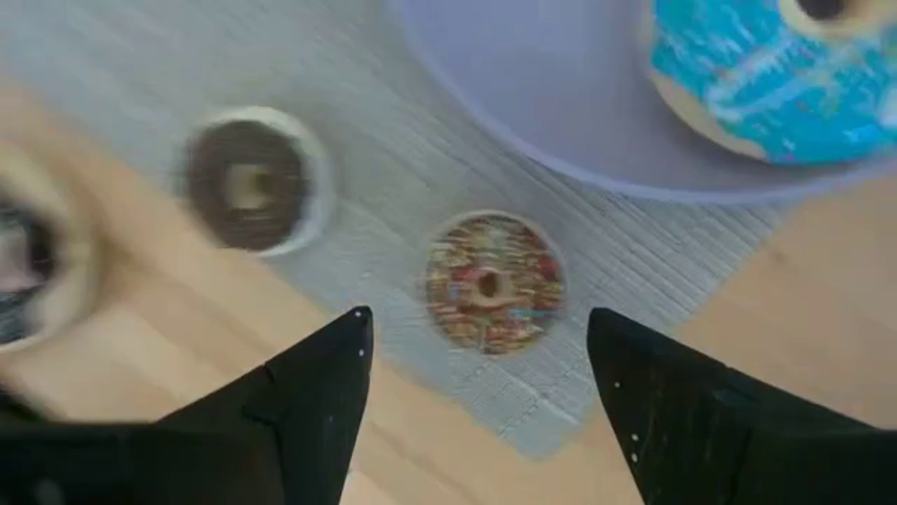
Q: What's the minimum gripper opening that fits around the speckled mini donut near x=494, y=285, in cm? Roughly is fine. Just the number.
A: 5
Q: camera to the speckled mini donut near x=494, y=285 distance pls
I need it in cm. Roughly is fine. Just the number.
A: 15
